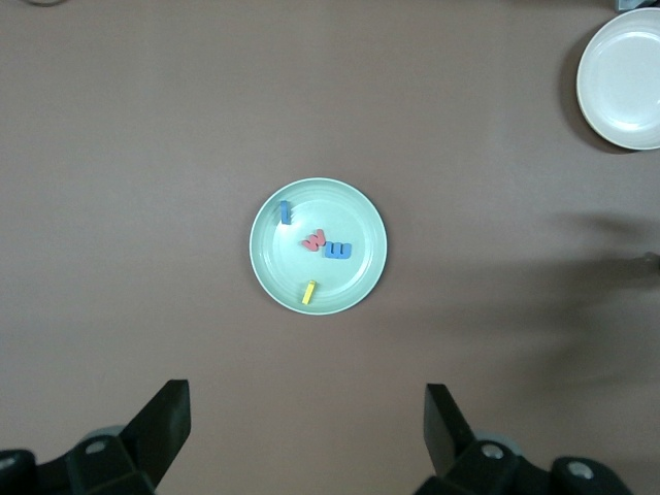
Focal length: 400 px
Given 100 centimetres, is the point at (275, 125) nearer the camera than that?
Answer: yes
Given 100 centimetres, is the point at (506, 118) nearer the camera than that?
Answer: yes
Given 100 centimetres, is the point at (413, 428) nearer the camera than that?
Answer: yes
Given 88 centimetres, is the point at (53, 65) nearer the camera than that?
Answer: yes
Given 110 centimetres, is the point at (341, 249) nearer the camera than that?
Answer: yes
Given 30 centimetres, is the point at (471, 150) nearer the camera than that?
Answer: no
